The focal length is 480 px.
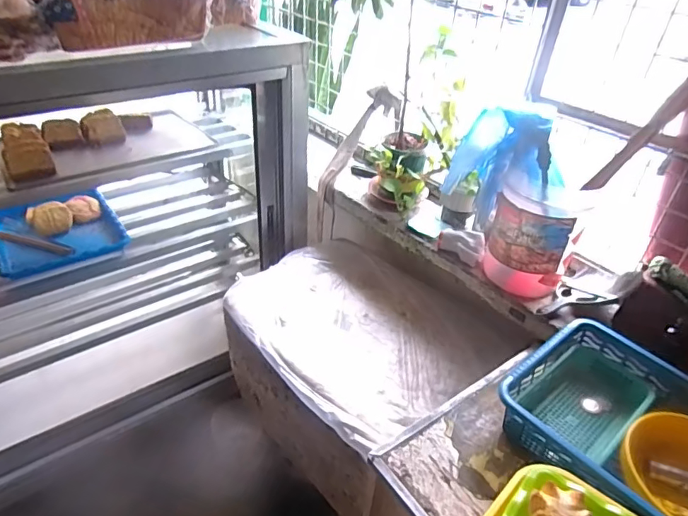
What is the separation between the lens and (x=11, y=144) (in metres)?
1.00

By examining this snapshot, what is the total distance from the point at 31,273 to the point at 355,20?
1.15 m

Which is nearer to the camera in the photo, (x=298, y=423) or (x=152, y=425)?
(x=298, y=423)

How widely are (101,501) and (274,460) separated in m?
0.46

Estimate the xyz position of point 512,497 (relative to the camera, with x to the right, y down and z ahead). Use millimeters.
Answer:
(188, 268, 538)

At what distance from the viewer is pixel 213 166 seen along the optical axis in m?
1.53

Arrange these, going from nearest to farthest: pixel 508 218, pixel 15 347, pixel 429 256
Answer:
pixel 508 218 → pixel 429 256 → pixel 15 347

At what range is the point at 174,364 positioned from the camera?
160.1 centimetres

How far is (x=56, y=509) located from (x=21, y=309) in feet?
1.72

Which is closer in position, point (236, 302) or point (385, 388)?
point (385, 388)

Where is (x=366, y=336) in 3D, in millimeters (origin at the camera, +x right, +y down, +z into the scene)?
(46, 162, 991)

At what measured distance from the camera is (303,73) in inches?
40.00

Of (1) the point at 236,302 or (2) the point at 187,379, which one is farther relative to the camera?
(2) the point at 187,379

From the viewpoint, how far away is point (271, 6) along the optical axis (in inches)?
54.02

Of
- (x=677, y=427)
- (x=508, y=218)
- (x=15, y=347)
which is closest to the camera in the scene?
(x=677, y=427)

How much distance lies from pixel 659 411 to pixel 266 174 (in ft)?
2.91

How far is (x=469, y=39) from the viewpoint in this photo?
0.92 m

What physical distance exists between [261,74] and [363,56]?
0.67 metres

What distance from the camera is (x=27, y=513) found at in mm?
1227

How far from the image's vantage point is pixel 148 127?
1.26 metres

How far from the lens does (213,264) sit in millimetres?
1595

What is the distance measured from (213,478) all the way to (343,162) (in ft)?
2.95

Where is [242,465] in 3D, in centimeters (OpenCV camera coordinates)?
(-27.6, 56.6, 131.5)
